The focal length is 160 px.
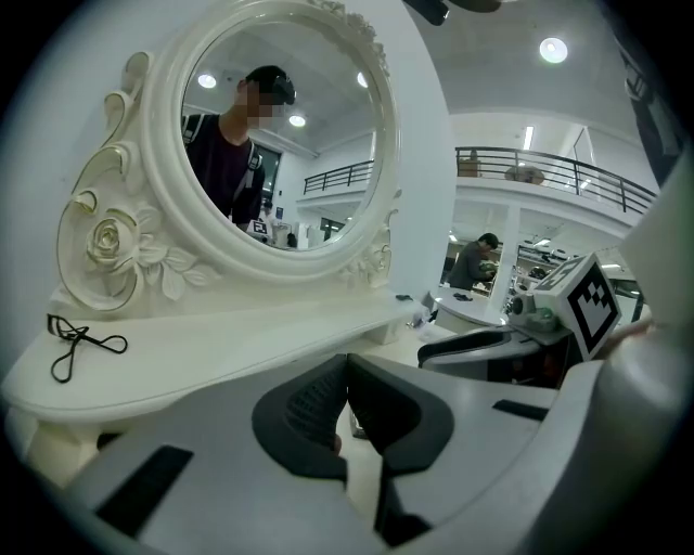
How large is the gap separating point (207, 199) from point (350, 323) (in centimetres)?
26.8

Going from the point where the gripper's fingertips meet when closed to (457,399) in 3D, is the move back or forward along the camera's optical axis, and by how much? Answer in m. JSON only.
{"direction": "back", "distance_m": 0.064}

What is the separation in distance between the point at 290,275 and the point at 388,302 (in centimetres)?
27.8

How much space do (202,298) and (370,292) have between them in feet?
1.303

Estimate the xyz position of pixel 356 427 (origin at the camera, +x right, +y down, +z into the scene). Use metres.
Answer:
(0.013, 0.185, 0.159)

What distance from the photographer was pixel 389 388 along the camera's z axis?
6.5cm

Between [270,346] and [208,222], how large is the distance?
0.161 metres

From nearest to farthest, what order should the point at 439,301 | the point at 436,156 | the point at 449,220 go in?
the point at 436,156 < the point at 439,301 < the point at 449,220

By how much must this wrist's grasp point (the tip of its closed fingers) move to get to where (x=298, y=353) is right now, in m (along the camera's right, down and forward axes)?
(-0.062, 0.036, 0.065)

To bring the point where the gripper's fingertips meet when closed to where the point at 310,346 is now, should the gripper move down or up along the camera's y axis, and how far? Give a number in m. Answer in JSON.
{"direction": "down", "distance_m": 0.032}

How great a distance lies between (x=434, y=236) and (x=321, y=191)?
4.099 meters

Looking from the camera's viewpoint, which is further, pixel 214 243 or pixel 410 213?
pixel 410 213

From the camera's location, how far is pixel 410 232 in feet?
2.079

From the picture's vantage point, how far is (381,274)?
492 mm

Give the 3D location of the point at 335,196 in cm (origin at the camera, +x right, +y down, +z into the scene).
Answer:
(-27.7, -216.8, 422.7)

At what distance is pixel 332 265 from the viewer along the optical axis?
1.073 feet

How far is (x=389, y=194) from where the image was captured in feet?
1.407

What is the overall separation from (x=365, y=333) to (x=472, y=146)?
504.6cm

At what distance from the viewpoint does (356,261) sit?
15.78 inches

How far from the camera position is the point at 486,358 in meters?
0.096

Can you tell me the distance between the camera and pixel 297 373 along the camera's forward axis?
3.17 inches

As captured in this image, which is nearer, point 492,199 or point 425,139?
point 425,139

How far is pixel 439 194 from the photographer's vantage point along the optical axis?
926 millimetres

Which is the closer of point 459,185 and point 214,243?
point 214,243

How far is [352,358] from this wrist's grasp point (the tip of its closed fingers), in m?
0.013

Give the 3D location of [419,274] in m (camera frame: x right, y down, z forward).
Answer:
(0.418, -0.007, 0.893)

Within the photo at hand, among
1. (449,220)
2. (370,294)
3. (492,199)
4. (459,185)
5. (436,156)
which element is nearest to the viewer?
(370,294)
